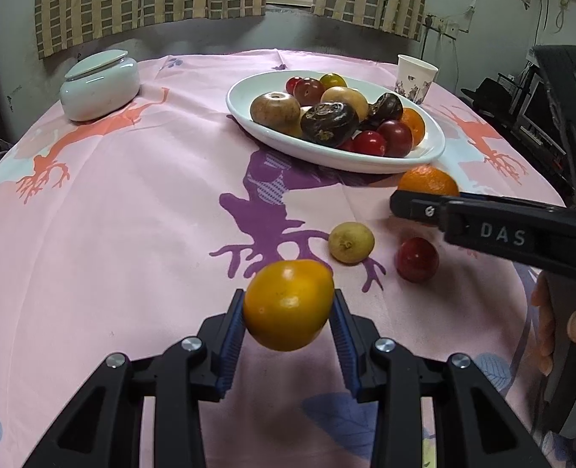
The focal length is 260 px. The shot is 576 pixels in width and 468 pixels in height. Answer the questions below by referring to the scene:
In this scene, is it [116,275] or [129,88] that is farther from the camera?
[129,88]

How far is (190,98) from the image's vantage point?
0.984 feet

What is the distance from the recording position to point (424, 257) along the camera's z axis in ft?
0.492

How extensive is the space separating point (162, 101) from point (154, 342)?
0.318m

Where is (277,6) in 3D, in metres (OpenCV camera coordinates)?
(-0.039, -0.841, 0.691)

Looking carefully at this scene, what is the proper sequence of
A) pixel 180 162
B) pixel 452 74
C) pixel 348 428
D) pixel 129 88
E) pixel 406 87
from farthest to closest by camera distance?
pixel 452 74
pixel 406 87
pixel 129 88
pixel 180 162
pixel 348 428

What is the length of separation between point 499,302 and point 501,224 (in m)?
0.128

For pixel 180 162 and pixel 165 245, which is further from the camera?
pixel 180 162

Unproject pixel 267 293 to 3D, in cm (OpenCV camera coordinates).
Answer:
(-0.8, 2.2, 9.7)

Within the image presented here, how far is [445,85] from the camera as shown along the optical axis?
3.285 ft

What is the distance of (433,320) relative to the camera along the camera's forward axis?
142 millimetres

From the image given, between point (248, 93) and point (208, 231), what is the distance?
0.207 metres

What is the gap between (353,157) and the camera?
0.608 feet

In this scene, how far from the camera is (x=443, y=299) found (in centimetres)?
15.2

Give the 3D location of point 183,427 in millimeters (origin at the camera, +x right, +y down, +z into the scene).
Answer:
(-24, 44, 44)

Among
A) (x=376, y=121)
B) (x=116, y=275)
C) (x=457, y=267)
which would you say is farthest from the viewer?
(x=376, y=121)

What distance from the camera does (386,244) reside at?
0.177 meters

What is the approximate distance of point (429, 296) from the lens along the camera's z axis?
0.503ft

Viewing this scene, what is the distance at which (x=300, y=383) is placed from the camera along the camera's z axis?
0.381 feet

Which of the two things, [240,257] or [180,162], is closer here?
[240,257]

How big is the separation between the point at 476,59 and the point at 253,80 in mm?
1408

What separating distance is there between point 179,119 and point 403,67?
348 mm

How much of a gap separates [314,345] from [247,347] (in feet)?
0.117
